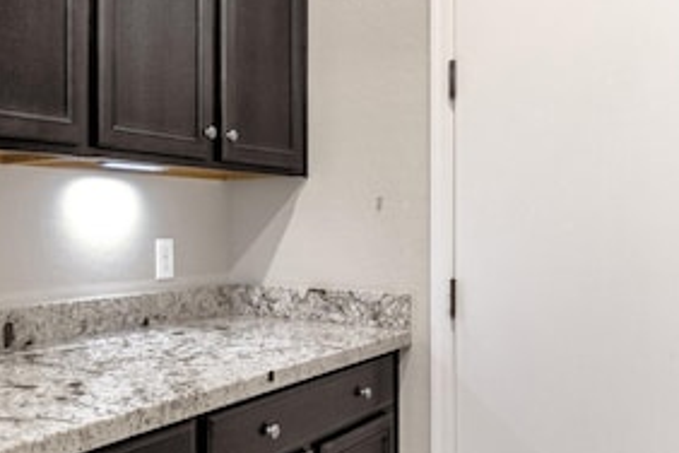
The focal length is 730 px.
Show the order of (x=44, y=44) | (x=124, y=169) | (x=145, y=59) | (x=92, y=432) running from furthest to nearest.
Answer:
(x=124, y=169)
(x=145, y=59)
(x=44, y=44)
(x=92, y=432)

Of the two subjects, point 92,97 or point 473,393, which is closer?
point 92,97

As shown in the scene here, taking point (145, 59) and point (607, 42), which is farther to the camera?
point (607, 42)

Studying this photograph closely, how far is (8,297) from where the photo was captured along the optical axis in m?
1.69

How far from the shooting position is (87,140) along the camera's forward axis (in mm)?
1531

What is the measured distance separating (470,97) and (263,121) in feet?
1.91

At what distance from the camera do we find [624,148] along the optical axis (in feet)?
6.63

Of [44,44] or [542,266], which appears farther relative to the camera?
[542,266]

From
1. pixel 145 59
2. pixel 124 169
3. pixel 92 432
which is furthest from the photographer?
pixel 124 169

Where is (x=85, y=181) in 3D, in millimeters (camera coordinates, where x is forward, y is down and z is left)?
(1925, -124, 705)

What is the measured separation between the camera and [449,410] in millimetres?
2222

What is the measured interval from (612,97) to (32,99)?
1.44 metres

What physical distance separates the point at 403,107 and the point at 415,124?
6 cm

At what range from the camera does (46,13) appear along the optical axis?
140cm

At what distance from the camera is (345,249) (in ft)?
7.71

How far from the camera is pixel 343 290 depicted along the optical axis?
2.35 m

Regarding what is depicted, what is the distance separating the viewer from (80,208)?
1914mm

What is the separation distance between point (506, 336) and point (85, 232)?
46.8 inches

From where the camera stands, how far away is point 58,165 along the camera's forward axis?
1741mm

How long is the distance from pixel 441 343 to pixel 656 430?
21.1 inches

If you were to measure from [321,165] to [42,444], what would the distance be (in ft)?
4.95

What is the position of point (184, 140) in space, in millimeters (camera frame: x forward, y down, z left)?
(1833, -221, 402)

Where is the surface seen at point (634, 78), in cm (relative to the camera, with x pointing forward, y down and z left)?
(201, -37, -70)
